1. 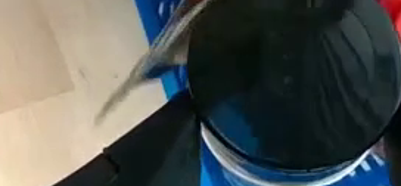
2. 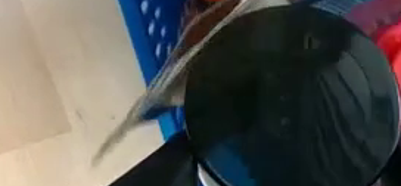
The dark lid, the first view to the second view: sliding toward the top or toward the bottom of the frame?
Toward the bottom
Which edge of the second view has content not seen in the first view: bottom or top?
Top
